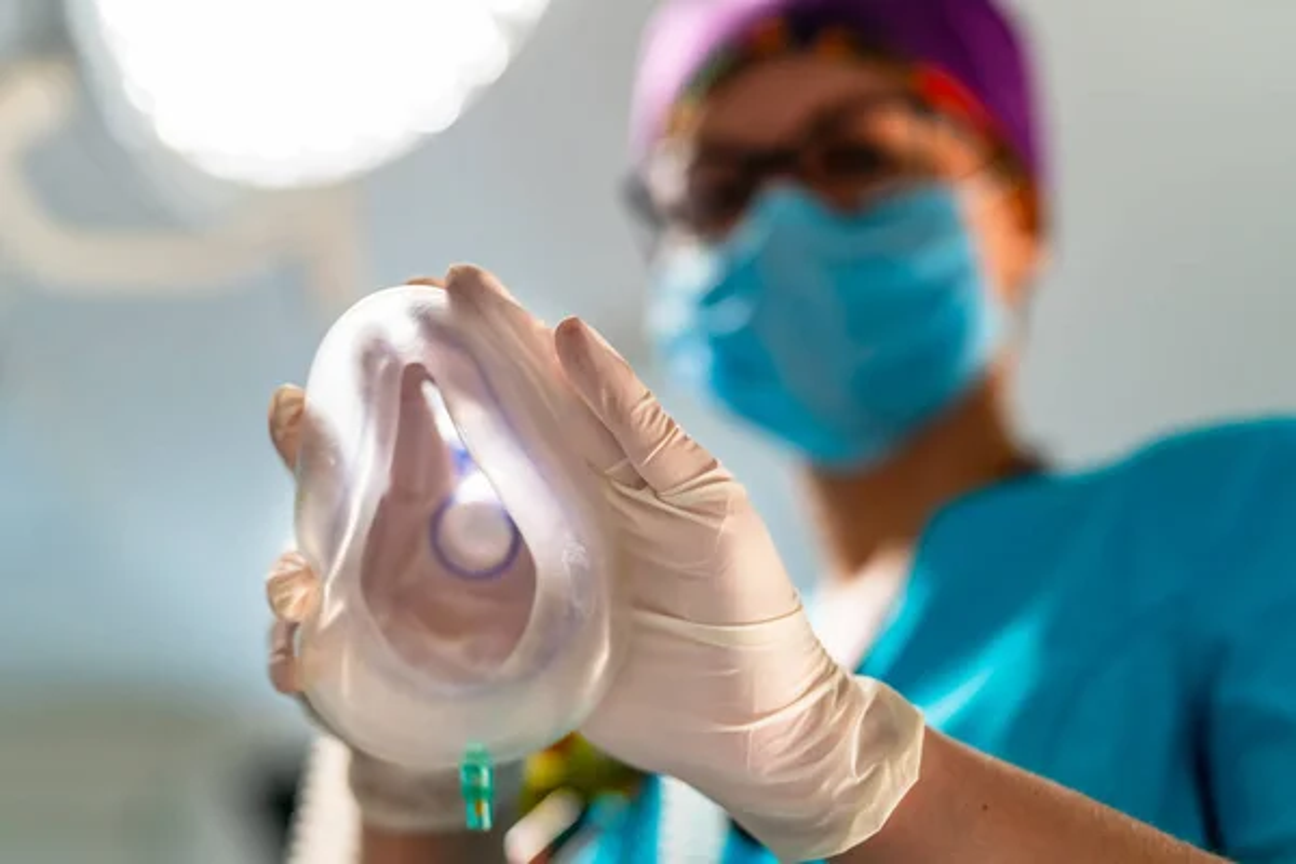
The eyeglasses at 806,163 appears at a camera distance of eighty-three centimetres.
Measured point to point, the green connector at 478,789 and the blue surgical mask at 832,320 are thirty-four centimetres apart.
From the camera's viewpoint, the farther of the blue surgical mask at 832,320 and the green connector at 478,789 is the blue surgical mask.
